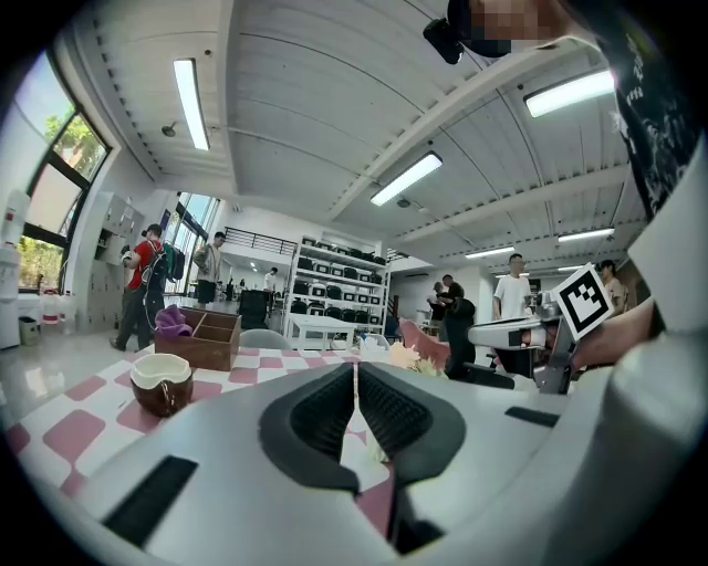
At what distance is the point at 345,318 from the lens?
3169 mm

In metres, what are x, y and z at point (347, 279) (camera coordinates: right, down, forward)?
(-0.123, -0.061, 3.180)

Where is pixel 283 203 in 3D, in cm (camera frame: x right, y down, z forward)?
(-142.3, -158.6, 304.3)

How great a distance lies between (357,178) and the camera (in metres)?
2.37

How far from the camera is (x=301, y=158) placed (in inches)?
79.80

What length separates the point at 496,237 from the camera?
3.25 meters

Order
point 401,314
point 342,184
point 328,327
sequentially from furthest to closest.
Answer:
1. point 401,314
2. point 342,184
3. point 328,327

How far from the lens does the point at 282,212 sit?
3.15 metres

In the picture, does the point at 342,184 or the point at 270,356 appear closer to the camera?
the point at 270,356

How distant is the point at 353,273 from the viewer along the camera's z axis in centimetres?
328.3

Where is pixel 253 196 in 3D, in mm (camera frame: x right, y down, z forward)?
(-1952, -1679, 2750)

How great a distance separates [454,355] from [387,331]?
2365mm

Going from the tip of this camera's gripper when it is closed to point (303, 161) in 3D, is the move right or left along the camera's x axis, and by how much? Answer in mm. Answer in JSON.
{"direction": "left", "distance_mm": 755}

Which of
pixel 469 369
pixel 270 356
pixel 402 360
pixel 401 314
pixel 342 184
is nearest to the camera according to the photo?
pixel 402 360

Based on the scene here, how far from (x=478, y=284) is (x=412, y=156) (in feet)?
16.44

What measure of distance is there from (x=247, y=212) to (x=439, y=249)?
238.43 inches

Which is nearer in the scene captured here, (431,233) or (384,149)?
(384,149)

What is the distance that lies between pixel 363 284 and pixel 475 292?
168.53 inches

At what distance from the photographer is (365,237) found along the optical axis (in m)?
3.95

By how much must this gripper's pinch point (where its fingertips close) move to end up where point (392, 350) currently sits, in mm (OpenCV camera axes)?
(82, 111, 266)

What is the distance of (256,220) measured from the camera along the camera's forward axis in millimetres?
4574

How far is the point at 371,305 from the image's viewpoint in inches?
132.65

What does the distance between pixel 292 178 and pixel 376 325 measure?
3.22 meters

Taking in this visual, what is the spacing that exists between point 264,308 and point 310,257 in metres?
1.31

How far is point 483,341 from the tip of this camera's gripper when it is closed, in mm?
185

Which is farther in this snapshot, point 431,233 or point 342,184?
point 431,233

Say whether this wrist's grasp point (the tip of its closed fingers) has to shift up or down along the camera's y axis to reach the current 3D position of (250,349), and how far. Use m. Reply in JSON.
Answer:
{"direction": "down", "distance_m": 0.169}
